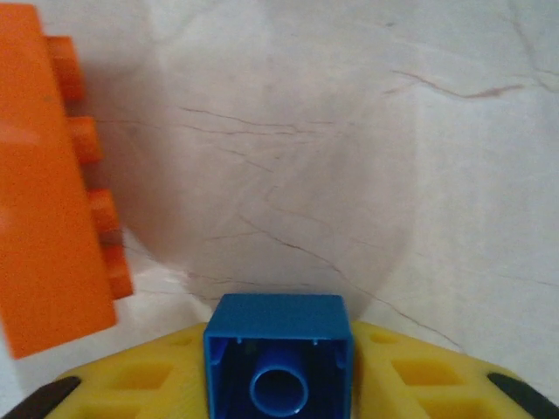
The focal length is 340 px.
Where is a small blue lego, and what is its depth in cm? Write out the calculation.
Position in the image: (278, 327)
Edge pixels: (204, 356), (353, 356)
Size in the image = 353 − 204 = 149 px
Real size ≈ 3.2 cm
Depth = focal length × real size / size in the image = 340 × 3.2 / 149 = 7.3 cm
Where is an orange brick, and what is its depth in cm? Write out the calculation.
Position in the image: (48, 183)
Edge pixels: (66, 37), (66, 341)
Size in the image = 341 − 37 = 304 px
Real size ≈ 6.0 cm
Depth = focal length × real size / size in the image = 340 × 6.0 / 304 = 6.7 cm
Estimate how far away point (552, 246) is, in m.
0.09
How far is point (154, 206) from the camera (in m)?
0.09
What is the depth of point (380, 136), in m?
0.08
